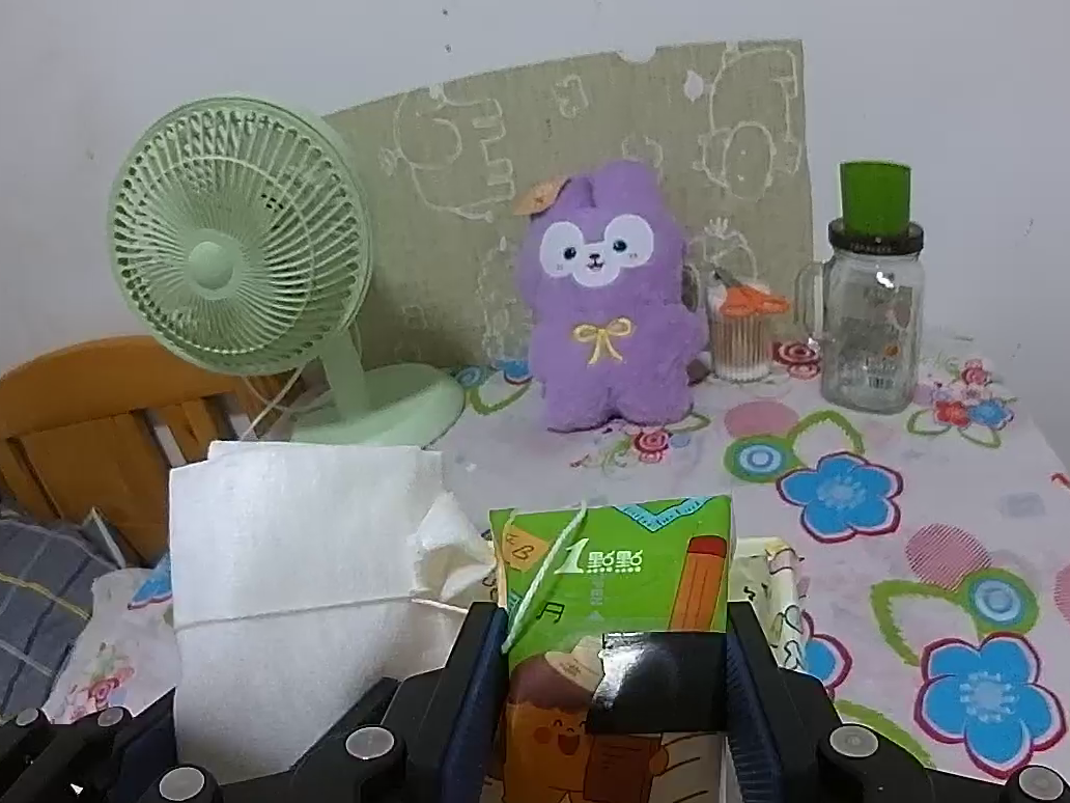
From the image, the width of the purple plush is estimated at 120 mm.
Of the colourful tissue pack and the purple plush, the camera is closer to the colourful tissue pack.
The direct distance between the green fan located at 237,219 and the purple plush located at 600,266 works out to 267 mm.
